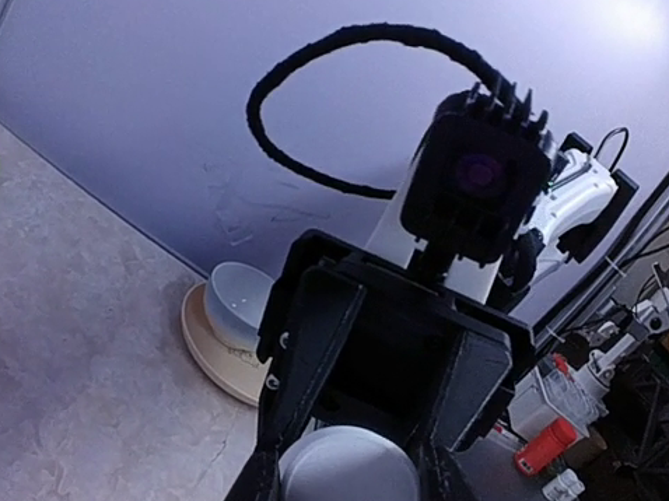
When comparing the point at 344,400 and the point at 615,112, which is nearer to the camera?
the point at 344,400

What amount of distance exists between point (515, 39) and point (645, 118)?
0.240 m

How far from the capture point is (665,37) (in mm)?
567

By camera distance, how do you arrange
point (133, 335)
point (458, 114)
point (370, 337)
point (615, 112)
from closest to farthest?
point (458, 114), point (370, 337), point (133, 335), point (615, 112)

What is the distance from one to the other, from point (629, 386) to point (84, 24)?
14.269ft

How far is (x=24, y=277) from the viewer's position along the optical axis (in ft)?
1.445

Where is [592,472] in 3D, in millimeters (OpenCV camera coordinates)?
(1676, 1473, 2720)

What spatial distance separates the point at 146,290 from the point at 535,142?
52.6cm

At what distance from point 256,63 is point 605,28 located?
493mm

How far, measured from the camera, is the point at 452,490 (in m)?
0.076

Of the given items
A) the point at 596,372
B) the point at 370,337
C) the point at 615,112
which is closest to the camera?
the point at 370,337

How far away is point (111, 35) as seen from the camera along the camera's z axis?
0.618 metres

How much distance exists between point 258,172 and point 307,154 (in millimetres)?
78

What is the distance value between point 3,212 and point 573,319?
2.675 ft

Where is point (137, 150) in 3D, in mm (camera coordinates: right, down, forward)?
(-292, -146, 684)

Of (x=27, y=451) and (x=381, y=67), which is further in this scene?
(x=381, y=67)

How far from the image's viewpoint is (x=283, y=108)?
0.650 meters

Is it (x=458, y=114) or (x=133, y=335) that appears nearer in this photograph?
(x=458, y=114)

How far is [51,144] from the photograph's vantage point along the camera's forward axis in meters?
0.686

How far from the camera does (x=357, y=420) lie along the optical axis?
0.614 ft

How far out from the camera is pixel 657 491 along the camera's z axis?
263.4 cm

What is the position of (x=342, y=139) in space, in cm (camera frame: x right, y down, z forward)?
(1.0, -15.1, 66.2)

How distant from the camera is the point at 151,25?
0.612 meters
